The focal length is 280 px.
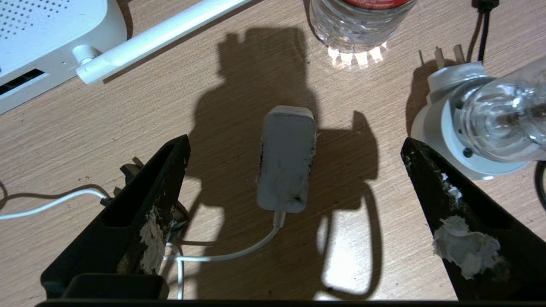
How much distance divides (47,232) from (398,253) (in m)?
0.254

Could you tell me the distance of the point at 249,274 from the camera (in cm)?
19.3

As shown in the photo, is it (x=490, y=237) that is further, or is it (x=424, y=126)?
(x=424, y=126)

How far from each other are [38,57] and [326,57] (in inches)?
7.49

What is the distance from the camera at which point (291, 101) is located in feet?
0.656

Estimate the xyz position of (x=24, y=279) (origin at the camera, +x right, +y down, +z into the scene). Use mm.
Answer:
(-181, 91, 200)

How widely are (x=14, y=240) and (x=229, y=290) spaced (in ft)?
0.535

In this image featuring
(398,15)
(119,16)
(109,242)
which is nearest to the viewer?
(109,242)

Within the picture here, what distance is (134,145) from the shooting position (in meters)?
0.202

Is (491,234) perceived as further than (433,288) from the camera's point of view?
No

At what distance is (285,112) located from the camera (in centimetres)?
14.3

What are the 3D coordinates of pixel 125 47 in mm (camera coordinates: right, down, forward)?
(-98, -72, 182)

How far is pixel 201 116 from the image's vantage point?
20.1cm

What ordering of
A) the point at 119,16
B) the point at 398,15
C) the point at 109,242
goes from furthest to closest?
the point at 119,16
the point at 398,15
the point at 109,242

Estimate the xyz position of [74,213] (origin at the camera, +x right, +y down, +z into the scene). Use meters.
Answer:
(-0.146, 0.043, 0.200)

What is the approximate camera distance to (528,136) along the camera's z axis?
0.117 metres

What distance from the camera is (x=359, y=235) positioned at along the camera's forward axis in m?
0.193

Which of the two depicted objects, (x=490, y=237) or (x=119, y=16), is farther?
(x=119, y=16)

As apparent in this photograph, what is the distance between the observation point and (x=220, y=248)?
195 millimetres

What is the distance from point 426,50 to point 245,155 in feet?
0.496

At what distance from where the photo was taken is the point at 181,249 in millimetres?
196

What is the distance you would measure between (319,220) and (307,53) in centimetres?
12.1

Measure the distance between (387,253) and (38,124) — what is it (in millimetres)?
273
